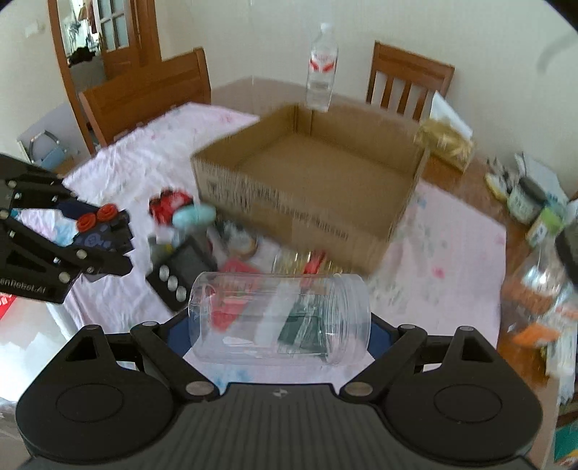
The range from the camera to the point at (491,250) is 32 centimetres.
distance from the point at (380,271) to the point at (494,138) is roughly 122 centimetres
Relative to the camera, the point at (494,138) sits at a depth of 90 centimetres.
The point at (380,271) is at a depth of 30 centimetres.
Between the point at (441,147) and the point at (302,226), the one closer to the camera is the point at (302,226).
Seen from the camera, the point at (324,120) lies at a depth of 43 centimetres.
